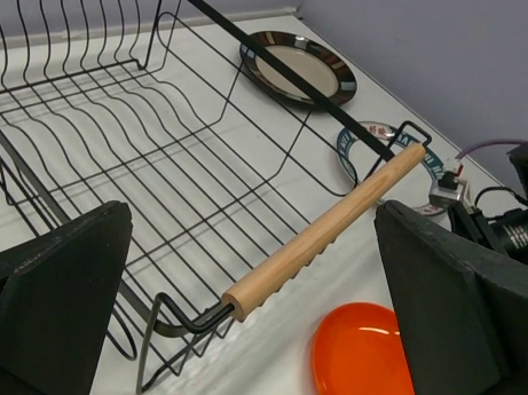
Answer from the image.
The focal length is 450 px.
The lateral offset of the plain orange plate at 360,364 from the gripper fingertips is 3.9 inches to the right.
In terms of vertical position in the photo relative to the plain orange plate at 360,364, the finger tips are further up.
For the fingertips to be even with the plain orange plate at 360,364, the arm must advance 1.6 inches.
